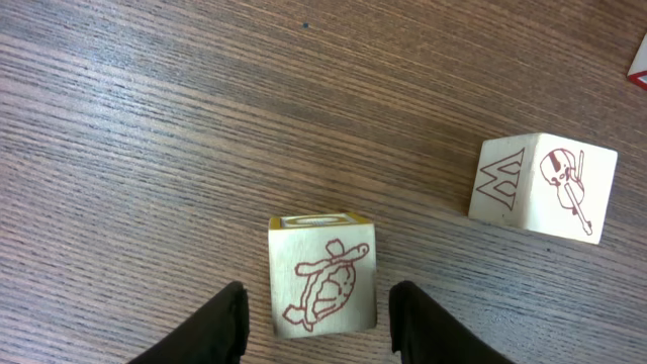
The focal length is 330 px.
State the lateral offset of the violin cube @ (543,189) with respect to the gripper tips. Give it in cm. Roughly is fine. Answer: Right: 7 cm
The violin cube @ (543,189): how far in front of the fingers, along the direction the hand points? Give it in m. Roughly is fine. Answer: 0.02 m
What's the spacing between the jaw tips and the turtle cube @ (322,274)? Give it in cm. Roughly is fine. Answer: 1 cm
